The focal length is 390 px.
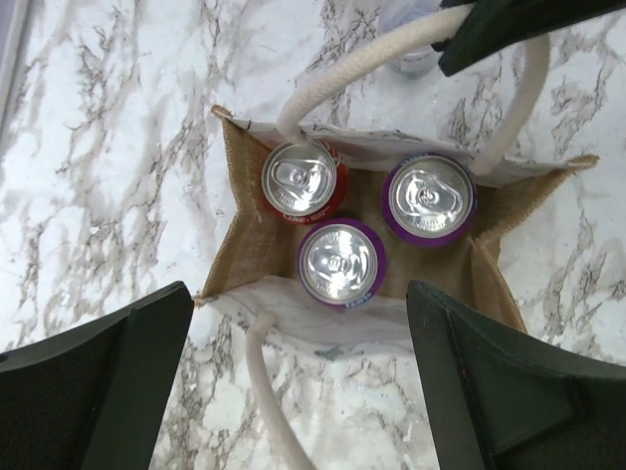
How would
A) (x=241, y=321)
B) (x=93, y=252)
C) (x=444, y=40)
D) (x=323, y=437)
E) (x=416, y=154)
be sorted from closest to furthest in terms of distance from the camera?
(x=444, y=40) → (x=241, y=321) → (x=416, y=154) → (x=323, y=437) → (x=93, y=252)

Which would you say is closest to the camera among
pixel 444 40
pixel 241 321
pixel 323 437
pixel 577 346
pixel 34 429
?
pixel 34 429

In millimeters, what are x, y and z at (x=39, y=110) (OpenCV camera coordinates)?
(-321, -146, 458)

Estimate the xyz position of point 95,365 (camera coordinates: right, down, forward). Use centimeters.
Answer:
(-4.9, 3.0, 8.7)

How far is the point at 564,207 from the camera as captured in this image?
0.35m

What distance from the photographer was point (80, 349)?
3.36 inches

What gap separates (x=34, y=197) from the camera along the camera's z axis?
0.46 m

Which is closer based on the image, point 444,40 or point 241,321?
point 444,40

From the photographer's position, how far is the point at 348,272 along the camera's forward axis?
0.27 metres

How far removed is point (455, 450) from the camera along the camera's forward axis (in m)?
0.10

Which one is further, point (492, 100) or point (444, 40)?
point (492, 100)

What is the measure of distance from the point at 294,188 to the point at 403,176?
0.08m

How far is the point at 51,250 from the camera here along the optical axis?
44.9 centimetres

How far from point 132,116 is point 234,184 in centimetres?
26.4

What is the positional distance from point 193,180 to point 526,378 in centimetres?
39.8

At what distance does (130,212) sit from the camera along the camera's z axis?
430 millimetres

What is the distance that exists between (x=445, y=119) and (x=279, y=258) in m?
0.21

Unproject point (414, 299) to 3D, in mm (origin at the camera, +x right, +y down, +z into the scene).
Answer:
(36, 23, 136)

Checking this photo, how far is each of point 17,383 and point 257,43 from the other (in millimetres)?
409

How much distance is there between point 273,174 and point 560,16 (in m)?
0.18

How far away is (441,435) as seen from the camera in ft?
0.35

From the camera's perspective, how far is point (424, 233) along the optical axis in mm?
258
